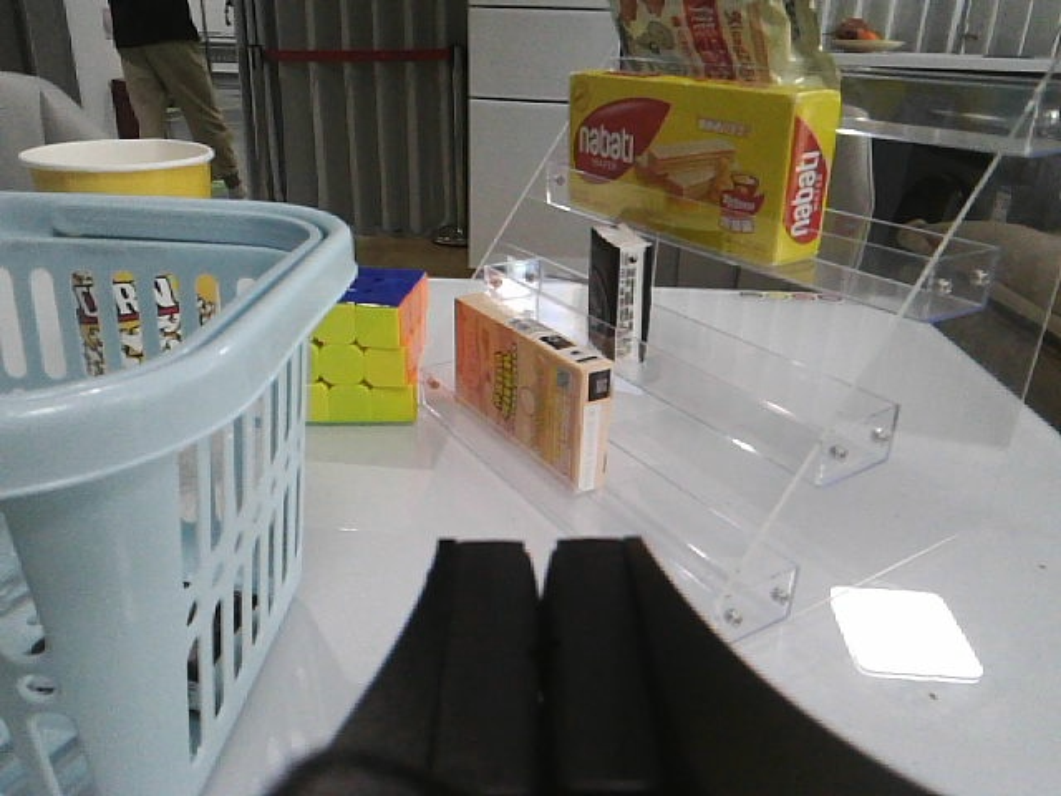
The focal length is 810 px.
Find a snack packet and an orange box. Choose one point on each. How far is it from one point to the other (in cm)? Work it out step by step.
Snack packet: at (720, 40), depth ≈ 48.6 cm
Orange box: at (717, 165), depth ≈ 46.6 cm
Difference in the image plane ≈ 7.8 cm
Depth difference = 48.6 − 46.6 = 2.0 cm
Total distance = √(difference in the image plane² + depth difference²) = √(7.8² + 2.0²) = 8.1 cm
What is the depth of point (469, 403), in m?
0.59
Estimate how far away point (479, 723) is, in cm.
7.6
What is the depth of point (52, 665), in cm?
22.4
